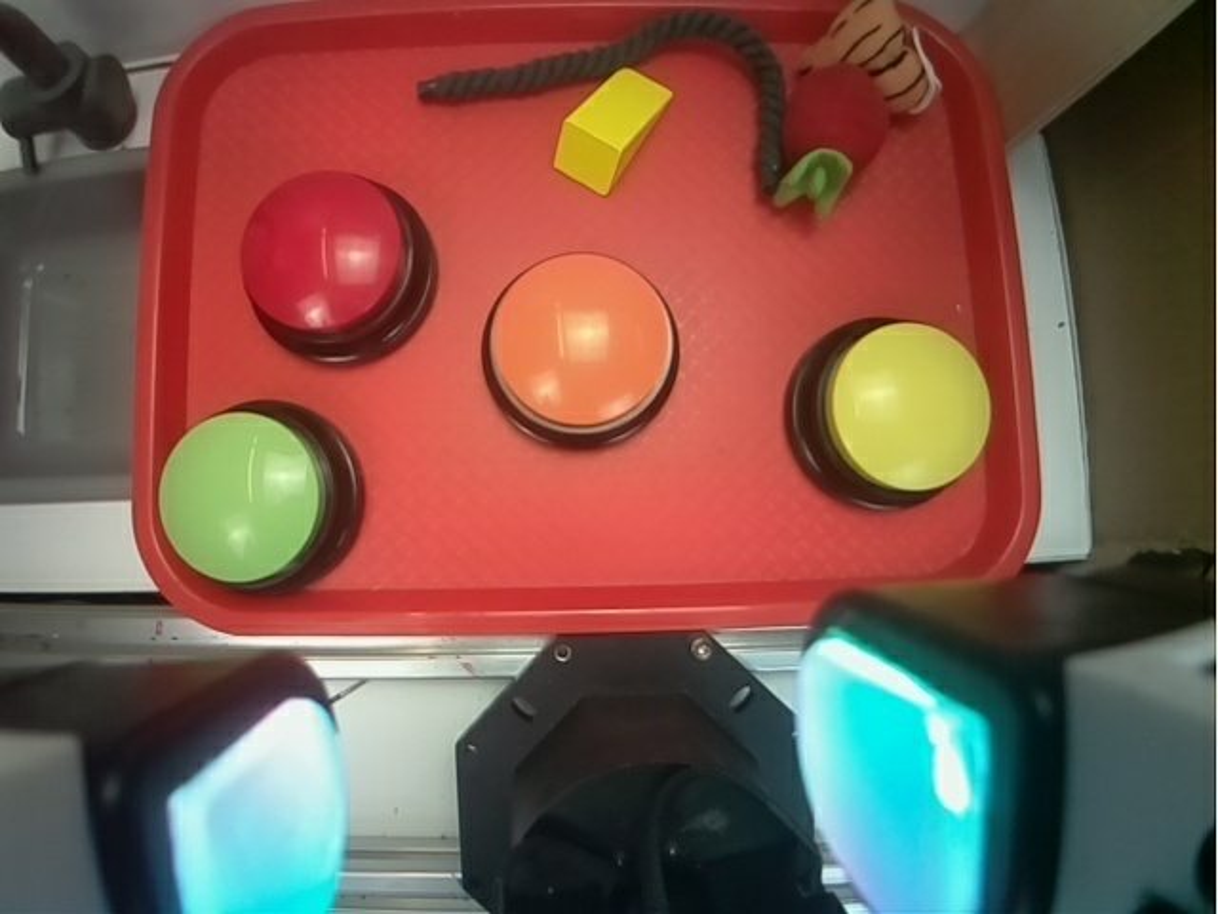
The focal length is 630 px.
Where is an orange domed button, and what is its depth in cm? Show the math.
Position in the image: (577, 343)
Endpoints: (580, 252), (580, 446)
Apparent size = 446 - 252 = 194 px
Real size ≈ 8.1 cm
Depth = focal length * real size / apparent size = 630 * 8.1 / 194 = 26.3 cm
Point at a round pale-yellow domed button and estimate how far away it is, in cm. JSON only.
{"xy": [906, 408], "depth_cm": 25.8}
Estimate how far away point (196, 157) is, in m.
0.291
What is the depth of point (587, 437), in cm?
26.6
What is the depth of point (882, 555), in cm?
29.1
